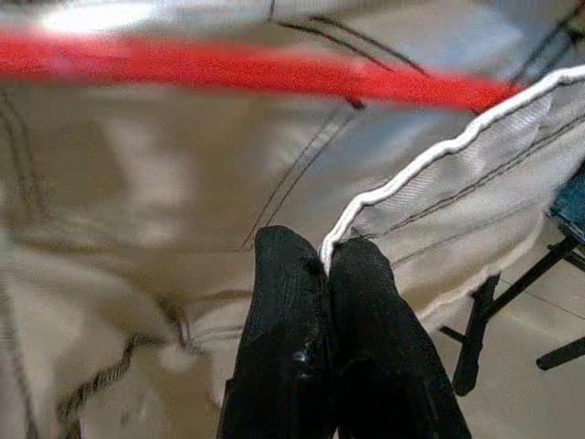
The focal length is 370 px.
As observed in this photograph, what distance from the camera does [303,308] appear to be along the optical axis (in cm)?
6.5

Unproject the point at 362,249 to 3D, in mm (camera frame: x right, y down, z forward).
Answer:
(16, 8, 82)

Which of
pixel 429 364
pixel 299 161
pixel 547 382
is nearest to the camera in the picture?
pixel 429 364

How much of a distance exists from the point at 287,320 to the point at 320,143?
0.363 feet

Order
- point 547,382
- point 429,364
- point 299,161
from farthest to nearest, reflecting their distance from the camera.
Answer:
point 547,382, point 299,161, point 429,364

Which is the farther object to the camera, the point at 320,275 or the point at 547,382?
the point at 547,382

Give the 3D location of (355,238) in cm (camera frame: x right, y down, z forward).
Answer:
(1.6, 0.6, 8.9)

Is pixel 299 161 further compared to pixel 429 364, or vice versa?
pixel 299 161

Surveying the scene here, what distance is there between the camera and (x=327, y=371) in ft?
0.200

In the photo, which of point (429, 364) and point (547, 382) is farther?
point (547, 382)

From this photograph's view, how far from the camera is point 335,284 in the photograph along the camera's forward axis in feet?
0.246

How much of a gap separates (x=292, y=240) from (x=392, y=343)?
0.029 m

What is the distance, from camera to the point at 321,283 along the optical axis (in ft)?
0.232

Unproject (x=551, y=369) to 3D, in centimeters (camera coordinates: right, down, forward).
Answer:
(61.3, 36.1, 85.4)

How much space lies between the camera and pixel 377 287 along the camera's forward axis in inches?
2.79

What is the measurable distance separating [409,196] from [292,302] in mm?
48

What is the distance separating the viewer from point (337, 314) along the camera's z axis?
69 mm

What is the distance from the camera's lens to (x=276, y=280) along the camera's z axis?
71 mm

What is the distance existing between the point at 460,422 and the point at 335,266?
35mm

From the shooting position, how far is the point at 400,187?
91mm

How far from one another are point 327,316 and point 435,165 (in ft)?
0.175

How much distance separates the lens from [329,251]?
8.6 centimetres
